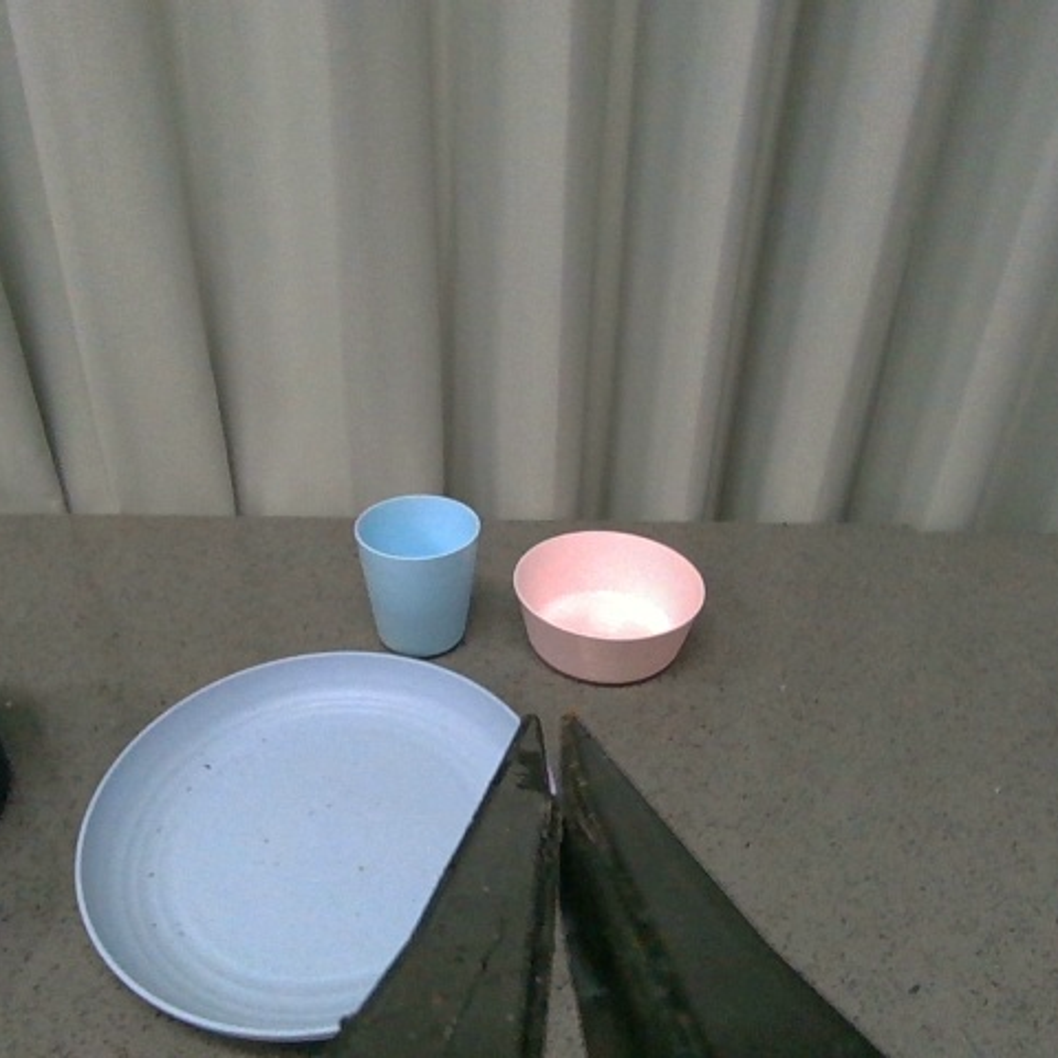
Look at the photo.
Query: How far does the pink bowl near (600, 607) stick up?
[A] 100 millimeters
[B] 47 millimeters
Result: B
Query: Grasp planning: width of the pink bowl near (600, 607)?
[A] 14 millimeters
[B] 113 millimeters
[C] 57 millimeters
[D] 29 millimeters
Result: B
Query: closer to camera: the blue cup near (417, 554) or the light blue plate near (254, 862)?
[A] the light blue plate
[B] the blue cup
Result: A
